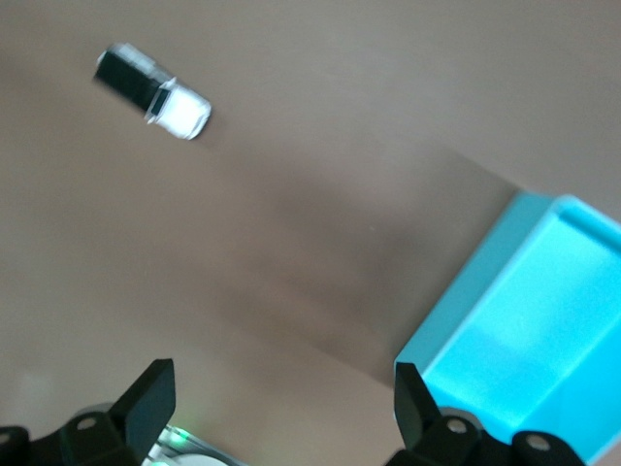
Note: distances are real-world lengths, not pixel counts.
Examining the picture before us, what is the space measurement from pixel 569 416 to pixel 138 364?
0.626 meters

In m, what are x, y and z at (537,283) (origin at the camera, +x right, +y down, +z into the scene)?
(0.299, 0.066, 0.497)

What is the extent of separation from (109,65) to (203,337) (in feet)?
1.243

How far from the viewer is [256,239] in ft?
1.671

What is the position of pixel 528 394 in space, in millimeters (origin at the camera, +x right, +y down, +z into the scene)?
(316, 235, 546)

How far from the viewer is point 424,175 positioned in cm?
46.9

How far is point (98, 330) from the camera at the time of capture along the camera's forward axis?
0.569 meters

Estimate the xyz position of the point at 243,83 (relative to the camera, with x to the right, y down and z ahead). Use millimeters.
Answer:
(-85, -183, 456)

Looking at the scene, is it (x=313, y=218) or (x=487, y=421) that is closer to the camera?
(x=313, y=218)

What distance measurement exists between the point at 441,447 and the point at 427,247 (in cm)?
41.8

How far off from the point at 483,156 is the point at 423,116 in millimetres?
89

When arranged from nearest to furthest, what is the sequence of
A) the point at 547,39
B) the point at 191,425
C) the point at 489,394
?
the point at 547,39
the point at 489,394
the point at 191,425

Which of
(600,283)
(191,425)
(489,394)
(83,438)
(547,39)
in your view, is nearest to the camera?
(83,438)

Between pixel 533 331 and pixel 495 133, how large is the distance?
279 millimetres

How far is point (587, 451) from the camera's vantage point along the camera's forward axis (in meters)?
0.461

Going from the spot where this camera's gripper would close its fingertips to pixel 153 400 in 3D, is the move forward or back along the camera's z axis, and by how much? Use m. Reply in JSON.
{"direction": "back", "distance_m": 0.034}

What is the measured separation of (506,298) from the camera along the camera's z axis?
0.507 m

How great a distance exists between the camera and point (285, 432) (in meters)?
0.595

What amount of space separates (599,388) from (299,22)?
59.5cm

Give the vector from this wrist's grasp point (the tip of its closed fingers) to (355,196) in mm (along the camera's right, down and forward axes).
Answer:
(66, -108, 319)

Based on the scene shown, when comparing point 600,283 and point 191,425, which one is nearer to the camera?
point 600,283

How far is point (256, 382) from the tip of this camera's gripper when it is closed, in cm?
44.9

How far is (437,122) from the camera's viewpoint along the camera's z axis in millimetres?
450

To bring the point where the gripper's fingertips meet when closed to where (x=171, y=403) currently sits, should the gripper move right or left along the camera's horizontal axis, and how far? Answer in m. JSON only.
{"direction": "left", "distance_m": 0.044}

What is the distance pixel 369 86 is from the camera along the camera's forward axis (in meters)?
0.445

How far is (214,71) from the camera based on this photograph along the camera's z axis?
0.454 meters

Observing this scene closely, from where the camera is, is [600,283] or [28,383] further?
[28,383]
